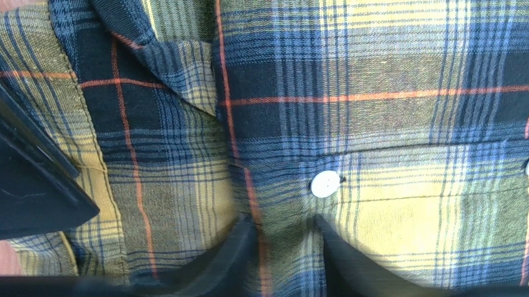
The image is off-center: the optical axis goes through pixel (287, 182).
(1) I need the 3D location of the white button in the camera's coordinate frame (x right, y up, z backward). What is it in cm?
Solution: (1.7, -0.1, -14.4)
